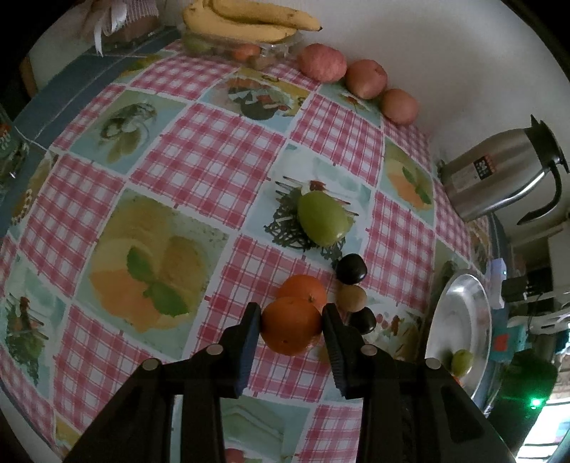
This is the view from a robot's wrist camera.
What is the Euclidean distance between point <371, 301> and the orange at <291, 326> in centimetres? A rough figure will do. 13 centimetres
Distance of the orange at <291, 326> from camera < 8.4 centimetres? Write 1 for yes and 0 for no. 0
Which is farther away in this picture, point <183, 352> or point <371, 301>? point <371, 301>
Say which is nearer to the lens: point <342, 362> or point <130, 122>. point <342, 362>
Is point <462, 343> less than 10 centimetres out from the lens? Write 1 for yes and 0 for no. 0
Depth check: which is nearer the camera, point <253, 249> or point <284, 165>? point <253, 249>
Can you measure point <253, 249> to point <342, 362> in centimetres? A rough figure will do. 13 centimetres
